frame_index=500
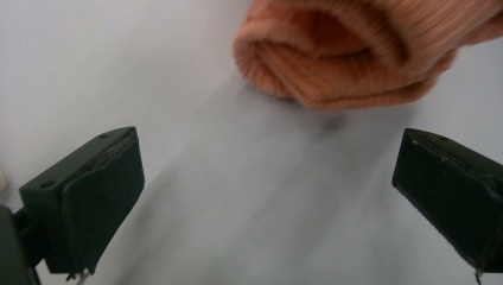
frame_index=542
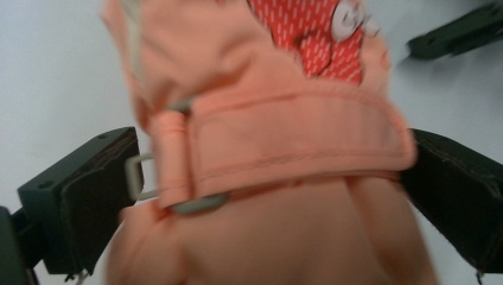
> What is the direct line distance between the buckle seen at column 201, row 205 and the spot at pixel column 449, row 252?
15.0 cm
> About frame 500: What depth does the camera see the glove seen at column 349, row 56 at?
10.3 cm
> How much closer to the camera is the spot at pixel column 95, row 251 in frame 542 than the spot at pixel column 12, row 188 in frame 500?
4.2 cm
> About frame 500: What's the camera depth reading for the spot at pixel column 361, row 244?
10.9 cm
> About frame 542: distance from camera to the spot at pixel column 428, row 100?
16.0 cm
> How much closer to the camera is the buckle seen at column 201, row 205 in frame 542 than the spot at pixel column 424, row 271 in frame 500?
4.6 cm
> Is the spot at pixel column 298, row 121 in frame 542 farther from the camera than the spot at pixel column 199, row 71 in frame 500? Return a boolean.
False
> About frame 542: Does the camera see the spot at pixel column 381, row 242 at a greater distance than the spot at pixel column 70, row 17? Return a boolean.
False
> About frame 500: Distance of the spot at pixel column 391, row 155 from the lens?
12.7 cm
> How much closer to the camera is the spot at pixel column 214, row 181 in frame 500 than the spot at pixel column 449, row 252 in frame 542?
2.5 cm
